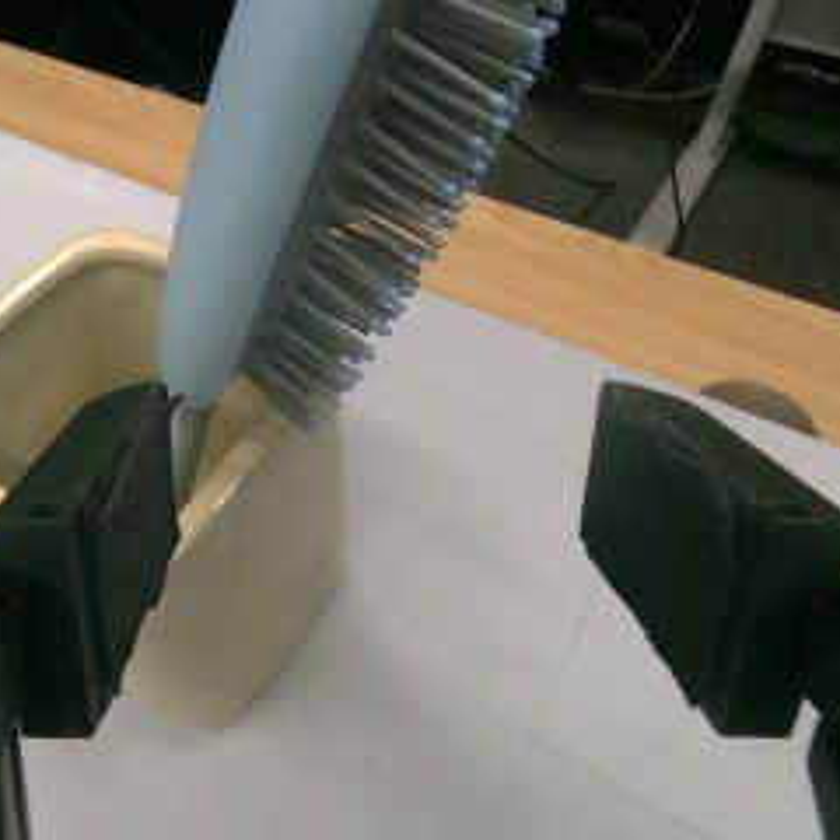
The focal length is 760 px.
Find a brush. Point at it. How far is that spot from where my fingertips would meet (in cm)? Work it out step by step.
Where the fingertips would meet: pixel (380, 464), depth ≈ 11.2 cm
Brush: pixel (365, 96), depth ≈ 11.2 cm
Ahead = object depth - fingertip depth = 11.2 - 11.2 = 0.0 cm
Right of the fingertips ≈ -0.2 cm
Down from the fingertips ≈ -5.4 cm
Total distance = sqrt(ahead^2 + right^2 + down^2) = sqrt(0.0^2 + (-0.2)^2 + (-5.4)^2) = 5.4 cm
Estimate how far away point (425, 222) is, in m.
0.122
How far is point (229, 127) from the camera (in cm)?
11.4
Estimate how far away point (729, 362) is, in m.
0.328
